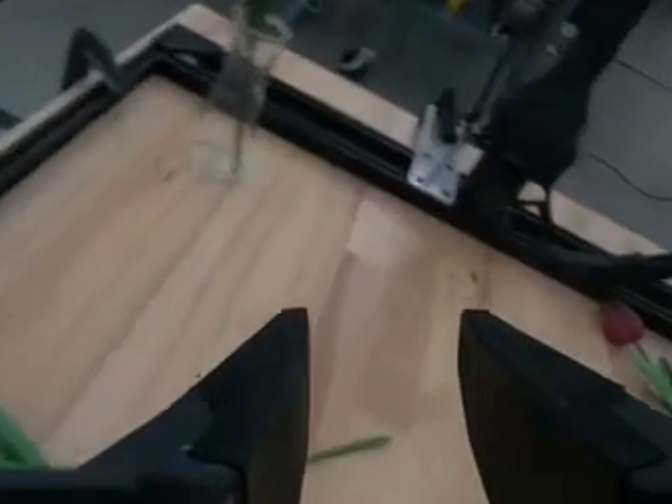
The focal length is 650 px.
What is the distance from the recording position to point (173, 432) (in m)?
0.065

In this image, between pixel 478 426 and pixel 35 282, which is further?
pixel 35 282

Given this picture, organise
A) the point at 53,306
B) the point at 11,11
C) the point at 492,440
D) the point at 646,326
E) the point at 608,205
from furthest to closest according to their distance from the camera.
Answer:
the point at 608,205 > the point at 11,11 > the point at 646,326 > the point at 53,306 > the point at 492,440

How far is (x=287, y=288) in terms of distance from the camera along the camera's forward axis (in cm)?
52.1

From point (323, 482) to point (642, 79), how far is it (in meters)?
4.611

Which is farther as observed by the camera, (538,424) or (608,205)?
(608,205)

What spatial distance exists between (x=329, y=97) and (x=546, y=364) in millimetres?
702

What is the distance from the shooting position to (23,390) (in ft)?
1.239

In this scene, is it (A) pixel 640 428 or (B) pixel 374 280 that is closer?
(A) pixel 640 428

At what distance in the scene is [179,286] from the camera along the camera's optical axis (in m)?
0.477

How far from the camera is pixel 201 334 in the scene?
1.496 feet

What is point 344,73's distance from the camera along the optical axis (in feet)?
8.751

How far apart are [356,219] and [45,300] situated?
29.3 centimetres

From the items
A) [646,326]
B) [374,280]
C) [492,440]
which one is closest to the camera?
[492,440]

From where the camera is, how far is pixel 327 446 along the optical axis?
0.435 m

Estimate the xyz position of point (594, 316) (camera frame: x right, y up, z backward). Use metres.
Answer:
(0.267, -0.066, -0.671)

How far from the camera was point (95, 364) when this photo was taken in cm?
40.7

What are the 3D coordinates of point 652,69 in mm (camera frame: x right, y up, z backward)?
(2229, 1285, -4510)

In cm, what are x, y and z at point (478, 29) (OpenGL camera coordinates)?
(67.3, 105.4, -303.4)

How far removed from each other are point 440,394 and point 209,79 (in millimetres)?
386

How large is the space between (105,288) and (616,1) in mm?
479

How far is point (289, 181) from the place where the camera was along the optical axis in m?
0.621

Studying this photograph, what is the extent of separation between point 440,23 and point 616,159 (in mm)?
1099
